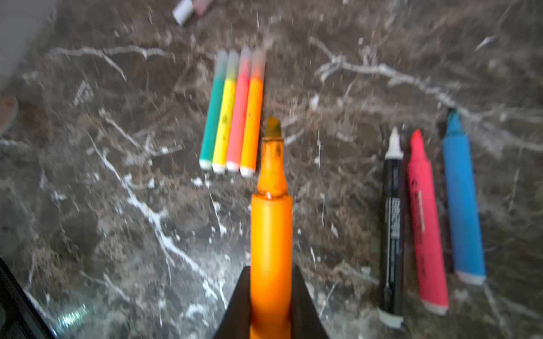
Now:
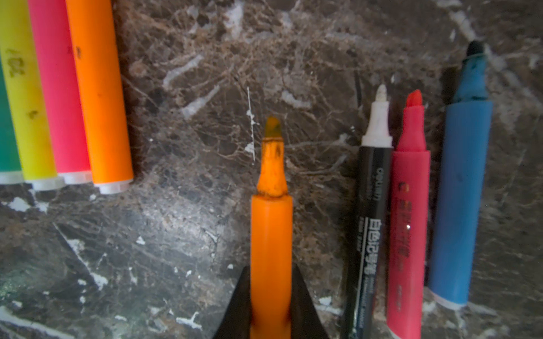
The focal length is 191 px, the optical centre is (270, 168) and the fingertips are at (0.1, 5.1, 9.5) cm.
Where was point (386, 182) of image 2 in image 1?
[402, 179]
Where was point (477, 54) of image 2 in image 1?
[451, 112]
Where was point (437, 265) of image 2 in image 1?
[457, 251]
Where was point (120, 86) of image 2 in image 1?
[258, 128]
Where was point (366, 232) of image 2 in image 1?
[390, 208]
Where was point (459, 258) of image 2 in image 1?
[470, 239]
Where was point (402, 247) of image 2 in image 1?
[419, 226]
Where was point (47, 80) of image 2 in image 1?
[234, 124]
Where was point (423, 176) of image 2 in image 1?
[427, 176]
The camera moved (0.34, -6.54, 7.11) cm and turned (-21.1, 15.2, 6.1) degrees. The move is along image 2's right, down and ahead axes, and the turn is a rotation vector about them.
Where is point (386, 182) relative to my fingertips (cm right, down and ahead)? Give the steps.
Match in image 1: (402, 179)
Lens distortion: small
Without the rotation = (402, 179) rotated by (21.1, -15.2, -6.1) degrees = (339, 99)
Disparity in y = 99 - 182 = -83 px
Pixels from centre = 99 - 168 = -69 px
Depth = (focal length * move down - pixels from centre * move ahead) / disparity = (191 * (-6.54) - (-69) * 7.11) / (-83) = (-1249.14 - (-490.59)) / (-83) = -758.55 / (-83) = 9.1 cm
Right of the camera = (x - centre x) * depth / focal length = (386 - 270) * 9.1 / 191 = 5.5 cm
Down from the camera = (y - centre y) * depth / focal length = (182 - 168) * 9.1 / 191 = 0.7 cm
From the fingertips = (right, down, depth) - fingertips = (5.5, 0.7, 9.1) - (0.1, 5.1, 9.5) = (5.4, -4.4, -0.4) cm
Between the fingers? no
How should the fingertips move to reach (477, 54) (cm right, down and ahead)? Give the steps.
Match in image 1: (451, 112)
Lens distortion: small
Without the rotation = (451, 112) rotated by (21.1, -15.2, -6.1) degrees = (386, 26)
Disparity in x = 386 - 477 = -91 px
Pixels from centre = 386 - 270 = 116 px
Depth = (focal length * move right - pixels from centre * move ahead) / disparity = (191 * 0.34 - 116 * 7.11) / (-91) = (64.94 - 824.76) / (-91) = -759.82 / (-91) = 8.3 cm
Right of the camera: about 9.0 cm
Down from the camera: about -4.7 cm
From the fingertips = (right, down, depth) - fingertips = (9.0, -4.7, 8.3) - (0.1, 5.1, 9.5) = (8.9, -9.8, -1.2) cm
Between the fingers? no
